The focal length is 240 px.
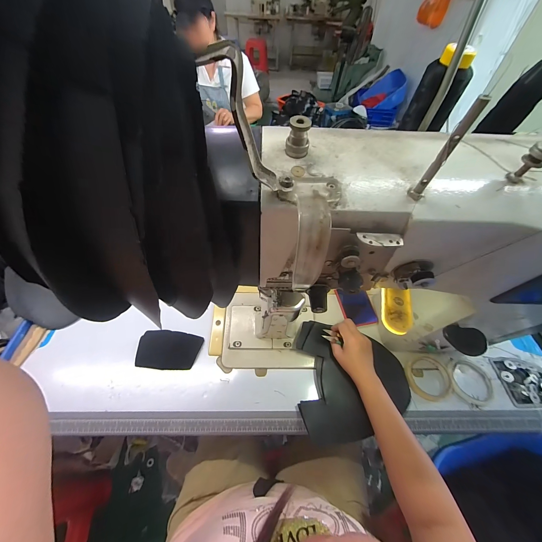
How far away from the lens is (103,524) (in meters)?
0.881

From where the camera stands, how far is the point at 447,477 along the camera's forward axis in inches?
19.98

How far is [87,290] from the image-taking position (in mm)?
137

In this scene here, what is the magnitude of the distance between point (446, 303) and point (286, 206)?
344 mm

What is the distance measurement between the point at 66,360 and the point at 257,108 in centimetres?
151.9

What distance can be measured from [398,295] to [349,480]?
0.448 metres

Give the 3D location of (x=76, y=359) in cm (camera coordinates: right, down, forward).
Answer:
(-42.1, 19.2, 52.3)

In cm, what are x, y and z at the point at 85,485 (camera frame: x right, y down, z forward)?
(-63.8, 73.7, 83.2)

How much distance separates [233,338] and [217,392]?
0.111 m

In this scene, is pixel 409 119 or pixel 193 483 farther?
pixel 193 483

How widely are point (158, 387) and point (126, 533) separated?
85.0cm

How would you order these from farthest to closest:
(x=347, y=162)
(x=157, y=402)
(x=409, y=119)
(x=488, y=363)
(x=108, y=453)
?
(x=108, y=453), (x=488, y=363), (x=157, y=402), (x=409, y=119), (x=347, y=162)

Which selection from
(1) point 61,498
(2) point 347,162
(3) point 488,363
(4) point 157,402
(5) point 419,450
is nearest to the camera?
(2) point 347,162

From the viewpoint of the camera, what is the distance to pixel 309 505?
0.994 feet

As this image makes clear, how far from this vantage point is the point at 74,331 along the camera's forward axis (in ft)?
1.831

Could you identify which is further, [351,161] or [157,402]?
[157,402]

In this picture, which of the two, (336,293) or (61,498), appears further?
(61,498)

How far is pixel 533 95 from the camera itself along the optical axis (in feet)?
0.899

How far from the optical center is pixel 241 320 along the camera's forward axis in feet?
1.869

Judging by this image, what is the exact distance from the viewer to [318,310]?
27.1 cm

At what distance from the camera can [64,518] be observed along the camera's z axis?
2.458ft

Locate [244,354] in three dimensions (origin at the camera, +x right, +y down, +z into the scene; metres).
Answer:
(-0.059, 0.184, 0.534)

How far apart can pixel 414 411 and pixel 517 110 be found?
20.16 inches
